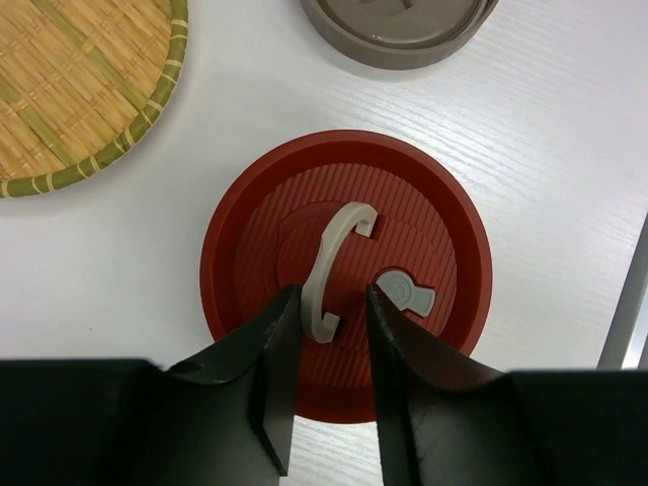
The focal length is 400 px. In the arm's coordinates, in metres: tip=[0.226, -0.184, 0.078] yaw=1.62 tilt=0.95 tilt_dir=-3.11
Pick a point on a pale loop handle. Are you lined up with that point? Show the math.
Pale loop handle: pixel (356, 215)
Spot straight below the gripper: (331, 294)
Gap right in the picture: about 0.009 m
Gap up in the picture: about 0.030 m
Picture right, in the arm's axes = (cos(yaw), sin(yaw)) = (cos(1.62), sin(1.62)) = (-0.049, 0.999)
Picture up, in the arm's axes = (-sin(yaw), cos(yaw)) = (-0.999, -0.049)
Move = gap right * picture right + gap up * picture up = 0.009 * (-0.049, 0.999) + 0.030 * (-0.999, -0.049) = (-0.030, 0.008) m
Goal = tip + move = (0.226, -0.184) + (-0.030, 0.008) = (0.196, -0.176) m
Distance to move = sqrt((-0.030)^2 + 0.008^2) = 0.031 m
Lined up (within 0.02 m)? 0.031 >= 0.02, so no
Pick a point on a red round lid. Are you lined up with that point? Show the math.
Red round lid: pixel (428, 242)
Spot straight below the gripper: (331, 294)
Gap right in the picture: about 0.039 m
Gap up in the picture: about 0.020 m
Picture right, in the arm's axes = (cos(yaw), sin(yaw)) = (cos(1.62), sin(1.62)) = (-0.049, 0.999)
Picture up, in the arm's axes = (-sin(yaw), cos(yaw)) = (-0.999, -0.049)
Move = gap right * picture right + gap up * picture up = 0.039 * (-0.049, 0.999) + 0.020 * (-0.999, -0.049) = (-0.022, 0.038) m
Goal = tip + move = (0.226, -0.184) + (-0.022, 0.038) = (0.204, -0.146) m
Distance to move = sqrt((-0.022)^2 + 0.038^2) = 0.044 m
Lined up (within 0.02 m)? 0.044 >= 0.02, so no
